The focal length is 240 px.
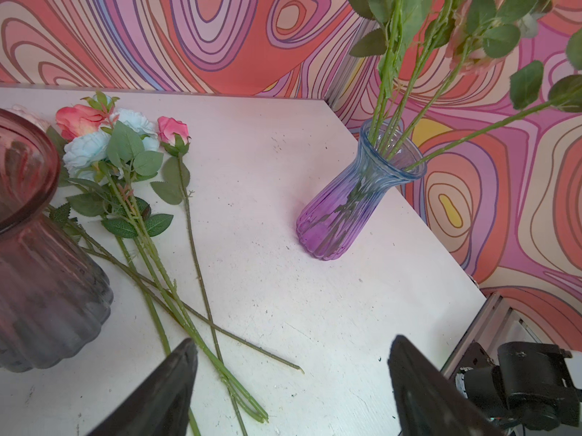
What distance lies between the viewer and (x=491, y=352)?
49.0cm

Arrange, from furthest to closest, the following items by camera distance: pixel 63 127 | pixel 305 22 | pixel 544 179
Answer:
pixel 305 22, pixel 544 179, pixel 63 127

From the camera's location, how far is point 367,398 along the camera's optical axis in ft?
1.149

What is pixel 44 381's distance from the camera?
239 millimetres

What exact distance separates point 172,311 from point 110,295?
6.9 cm

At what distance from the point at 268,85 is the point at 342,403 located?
0.710 metres

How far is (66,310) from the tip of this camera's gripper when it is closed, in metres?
0.214

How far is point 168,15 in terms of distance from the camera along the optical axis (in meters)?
0.467

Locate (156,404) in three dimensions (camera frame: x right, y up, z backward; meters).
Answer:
(-0.036, -0.047, -0.067)

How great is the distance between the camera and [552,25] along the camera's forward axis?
0.446 meters

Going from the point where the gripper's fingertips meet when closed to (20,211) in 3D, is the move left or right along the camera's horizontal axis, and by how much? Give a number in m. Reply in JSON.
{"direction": "left", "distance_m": 0.132}

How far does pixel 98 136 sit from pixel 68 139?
0.308 ft

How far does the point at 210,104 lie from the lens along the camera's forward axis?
0.575 metres

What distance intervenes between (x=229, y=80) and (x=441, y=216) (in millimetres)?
668

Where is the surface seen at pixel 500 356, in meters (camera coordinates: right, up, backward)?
(0.303, -0.187, -0.353)

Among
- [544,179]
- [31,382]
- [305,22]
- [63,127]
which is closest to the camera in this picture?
[31,382]

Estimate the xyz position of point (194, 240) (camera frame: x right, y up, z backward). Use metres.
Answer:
(-0.148, -0.032, -0.375)

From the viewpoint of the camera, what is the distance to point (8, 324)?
17.2cm

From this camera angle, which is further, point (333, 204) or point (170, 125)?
point (170, 125)

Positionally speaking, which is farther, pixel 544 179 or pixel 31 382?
pixel 544 179

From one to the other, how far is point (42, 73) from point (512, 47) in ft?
2.315

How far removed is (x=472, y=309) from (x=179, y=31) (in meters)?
0.838

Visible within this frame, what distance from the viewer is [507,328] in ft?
1.803

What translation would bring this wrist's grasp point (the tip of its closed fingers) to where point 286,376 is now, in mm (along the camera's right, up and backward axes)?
(-5, -146, -230)

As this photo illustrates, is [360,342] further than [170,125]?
No

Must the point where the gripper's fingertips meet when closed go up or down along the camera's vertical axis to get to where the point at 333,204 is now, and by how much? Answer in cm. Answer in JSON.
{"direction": "up", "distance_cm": 6.9}

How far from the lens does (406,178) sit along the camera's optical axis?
0.290 metres
